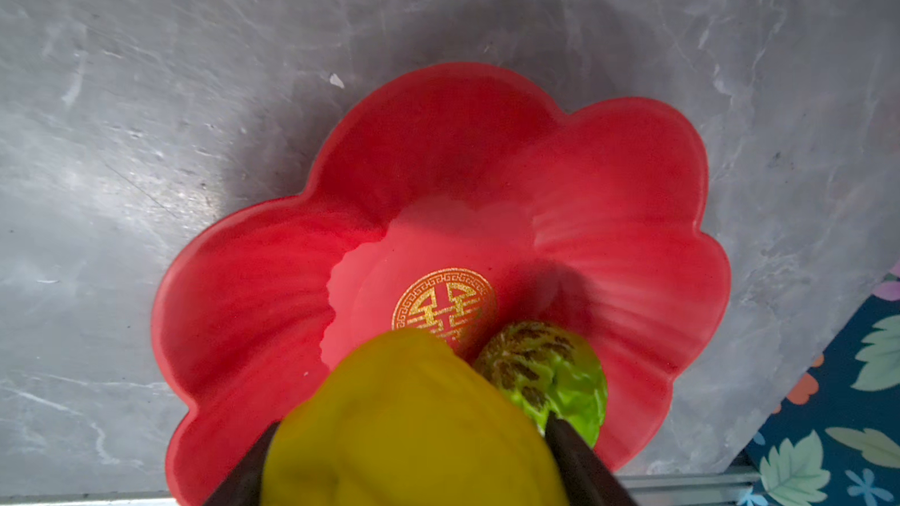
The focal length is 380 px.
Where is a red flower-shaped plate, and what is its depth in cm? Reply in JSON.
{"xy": [479, 209], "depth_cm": 18.5}
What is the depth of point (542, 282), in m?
0.22
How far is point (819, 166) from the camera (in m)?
0.24
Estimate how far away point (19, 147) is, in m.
0.14
